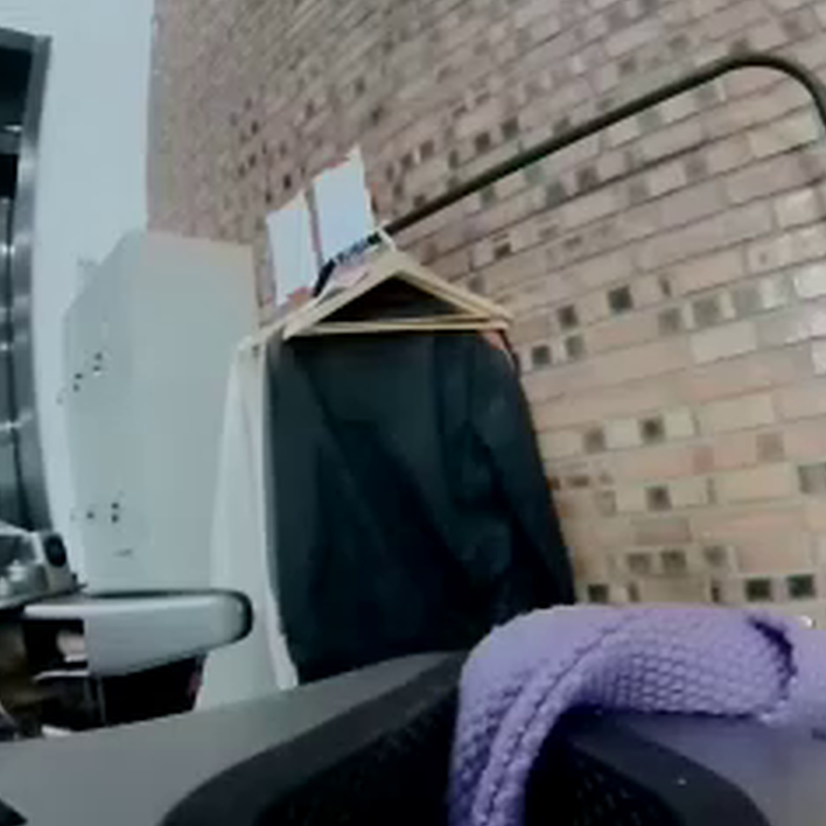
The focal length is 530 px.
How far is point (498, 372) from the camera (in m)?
1.029
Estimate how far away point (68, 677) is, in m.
0.186
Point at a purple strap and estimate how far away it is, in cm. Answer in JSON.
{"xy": [624, 659], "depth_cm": 8.6}
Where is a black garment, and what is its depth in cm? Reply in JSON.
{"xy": [414, 530], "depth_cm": 86.9}
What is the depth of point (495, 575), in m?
0.921
